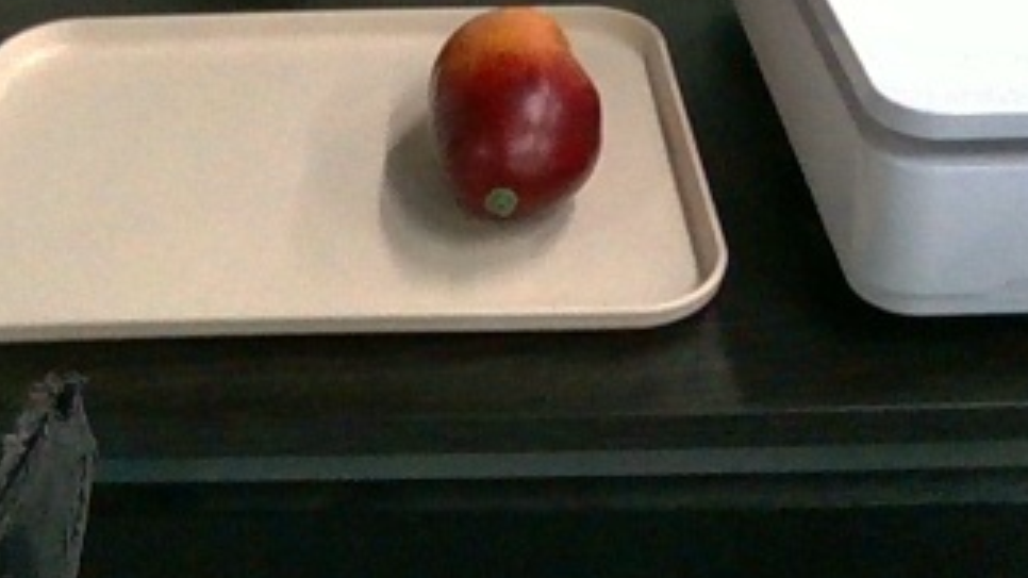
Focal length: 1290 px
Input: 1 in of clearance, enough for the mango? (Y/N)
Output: N
